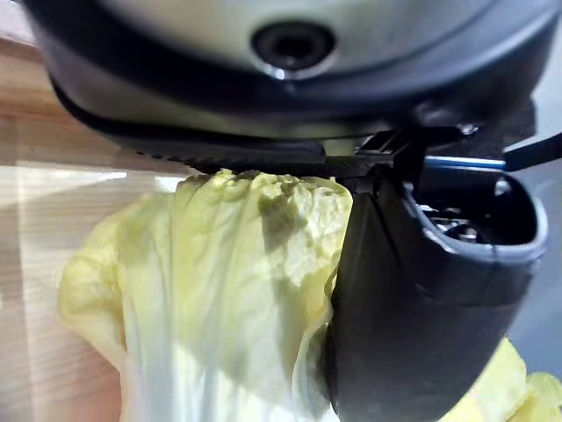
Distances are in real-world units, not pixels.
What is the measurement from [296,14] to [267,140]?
24mm

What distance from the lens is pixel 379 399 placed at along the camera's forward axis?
70 mm

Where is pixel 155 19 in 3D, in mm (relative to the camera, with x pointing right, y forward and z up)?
(-20, 37, 30)

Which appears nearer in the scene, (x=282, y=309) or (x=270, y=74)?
(x=270, y=74)

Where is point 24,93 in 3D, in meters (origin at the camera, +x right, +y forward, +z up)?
(-0.114, 0.108, 0.056)

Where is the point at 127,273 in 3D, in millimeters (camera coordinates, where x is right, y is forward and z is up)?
(-57, 91, -17)

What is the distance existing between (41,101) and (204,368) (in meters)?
0.136

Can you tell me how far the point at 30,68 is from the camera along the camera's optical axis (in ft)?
0.310

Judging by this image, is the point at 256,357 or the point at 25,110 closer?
the point at 256,357

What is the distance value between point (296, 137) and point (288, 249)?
0.051 m

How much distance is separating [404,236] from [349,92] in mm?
28

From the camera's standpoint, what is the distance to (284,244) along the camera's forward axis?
0.097 m

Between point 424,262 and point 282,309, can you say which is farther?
point 282,309

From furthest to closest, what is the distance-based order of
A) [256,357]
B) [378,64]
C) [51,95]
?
1. [51,95]
2. [256,357]
3. [378,64]

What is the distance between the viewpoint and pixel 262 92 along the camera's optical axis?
4.5 centimetres

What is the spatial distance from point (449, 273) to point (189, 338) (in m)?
0.078

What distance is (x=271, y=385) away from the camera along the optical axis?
83 millimetres

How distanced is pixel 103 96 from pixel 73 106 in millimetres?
11

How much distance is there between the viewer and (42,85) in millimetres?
105

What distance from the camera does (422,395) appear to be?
6.3 cm

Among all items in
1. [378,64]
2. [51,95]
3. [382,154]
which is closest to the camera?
[378,64]

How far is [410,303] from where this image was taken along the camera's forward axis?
51mm

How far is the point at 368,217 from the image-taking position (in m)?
0.061
